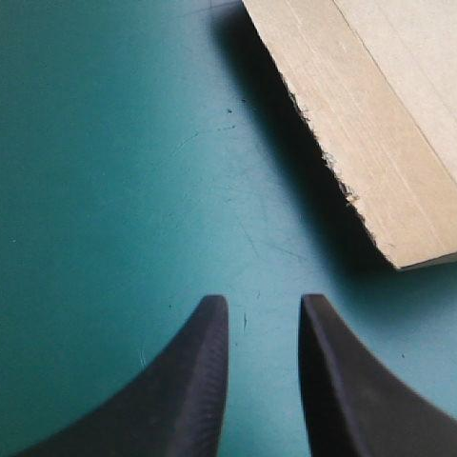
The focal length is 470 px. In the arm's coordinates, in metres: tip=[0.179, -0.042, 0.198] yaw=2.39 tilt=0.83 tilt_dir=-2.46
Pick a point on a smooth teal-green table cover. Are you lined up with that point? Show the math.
Smooth teal-green table cover: at (146, 175)
Spot straight below the gripper: (233, 385)
Offset right in the image: about -0.053 m
Offset up in the image: about 0.120 m
Image right, in the arm's axes = (cos(yaw), sin(yaw)) = (cos(2.39), sin(2.39)) = (-0.731, 0.683)
Image up, in the arm's axes = (-sin(yaw), cos(yaw)) = (-0.683, -0.731)
Move = offset right * image right + offset up * image up = -0.053 * (-0.731, 0.683) + 0.120 * (-0.683, -0.731) = (-0.043, -0.124) m
Goal = tip + move = (0.179, -0.042) + (-0.043, -0.124) = (0.136, -0.166) m
Length of the move = sqrt((-0.043)^2 + (-0.124)^2) = 0.131 m
Lined up (within 0.02 m)? 0.131 >= 0.02, so no
